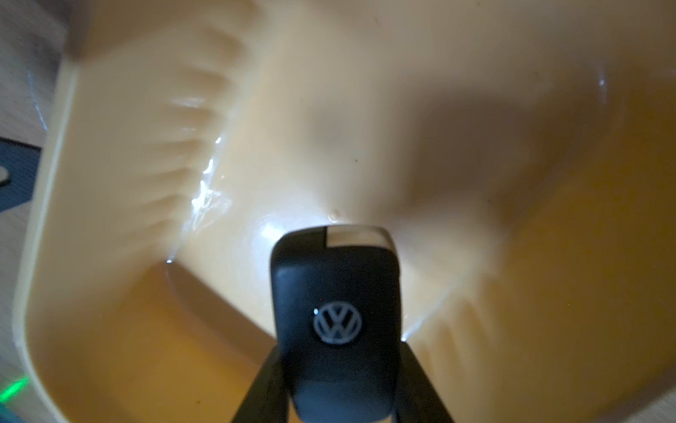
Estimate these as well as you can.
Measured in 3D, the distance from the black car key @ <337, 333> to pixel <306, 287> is 0.014 m.
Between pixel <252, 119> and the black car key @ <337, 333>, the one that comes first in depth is the black car key @ <337, 333>.
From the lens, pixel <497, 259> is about 0.126 m away.
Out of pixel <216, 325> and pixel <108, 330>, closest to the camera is pixel <108, 330>.
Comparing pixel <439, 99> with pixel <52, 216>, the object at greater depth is pixel <439, 99>.
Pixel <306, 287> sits 0.069 m from the camera.
